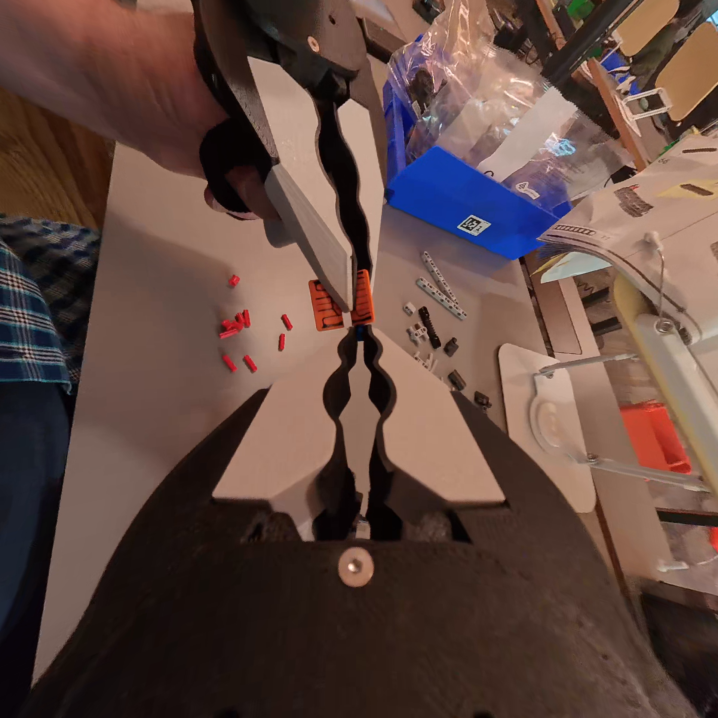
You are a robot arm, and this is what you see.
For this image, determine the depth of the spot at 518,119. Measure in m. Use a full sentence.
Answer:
Relative to the camera, the spot at 518,119 sits at a depth of 0.322 meters.
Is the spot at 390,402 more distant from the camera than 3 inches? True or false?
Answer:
true
